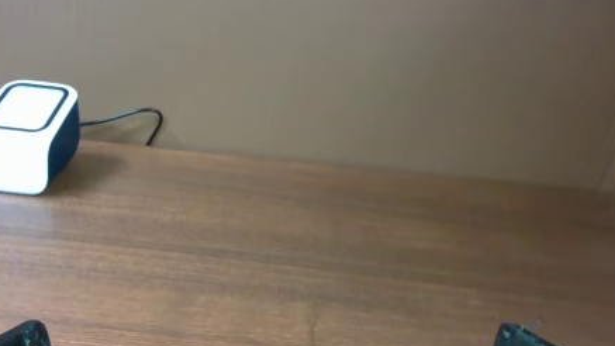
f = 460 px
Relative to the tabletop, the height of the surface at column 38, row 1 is 6.8 inches.
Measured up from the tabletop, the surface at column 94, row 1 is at 7.1 inches.
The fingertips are 7.3 inches off the tabletop.
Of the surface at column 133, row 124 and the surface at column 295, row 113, the surface at column 133, row 124 is lower.
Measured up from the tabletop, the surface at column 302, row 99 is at 3.4 inches.
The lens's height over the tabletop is 10.2 inches.
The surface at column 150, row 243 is 0.0 inches above the tabletop.
